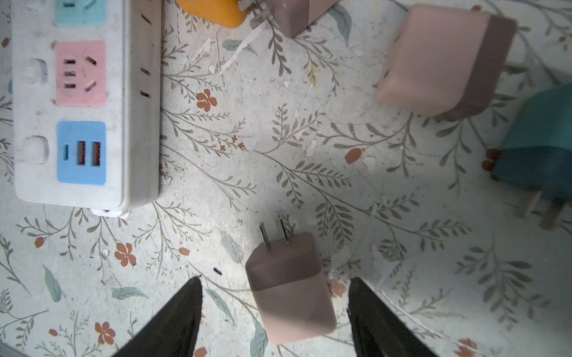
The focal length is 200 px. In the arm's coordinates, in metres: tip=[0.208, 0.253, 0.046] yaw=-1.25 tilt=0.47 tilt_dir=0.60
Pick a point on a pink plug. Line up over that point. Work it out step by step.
Pink plug: pixel (290, 290)
Spot straight below the gripper: (281, 275)
Gap right in the image ≈ 0.006 m
Gap up in the image ≈ -0.007 m
Image right, in the arm's axes = (cos(yaw), sin(yaw)) = (cos(-1.25), sin(-1.25)) = (0.315, -0.949)
Image up, in the arm's axes = (-sin(yaw), cos(yaw)) = (0.949, 0.315)
Move = gap right × image right + gap up × image up = 0.006 × (0.315, -0.949) + (-0.007) × (0.949, 0.315) = (-0.005, -0.008) m
Target = tip + move = (0.208, 0.253) + (-0.005, -0.008) = (0.203, 0.245) m
Distance to move = √((-0.005)² + (-0.008)²) = 0.009 m
Lined up before moving (within 0.02 m)? 0.009 < 0.02, so yes
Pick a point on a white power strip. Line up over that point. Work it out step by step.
White power strip: pixel (136, 123)
Spot straight below the gripper: (281, 275)
Gap right in the image ≈ -0.087 m
Gap up in the image ≈ 0.078 m
Image right, in the arm's axes = (cos(yaw), sin(yaw)) = (cos(-1.25), sin(-1.25)) = (0.315, -0.949)
Image up, in the arm's axes = (-sin(yaw), cos(yaw)) = (0.949, 0.315)
Move = gap right × image right + gap up × image up = -0.087 × (0.315, -0.949) + 0.078 × (0.949, 0.315) = (0.047, 0.107) m
Target = tip + move = (0.208, 0.253) + (0.047, 0.107) = (0.255, 0.360) m
Distance to move = √(0.047² + 0.107²) = 0.117 m
Lined up before moving (within 0.02 m)? 0.117 ≥ 0.02, so no
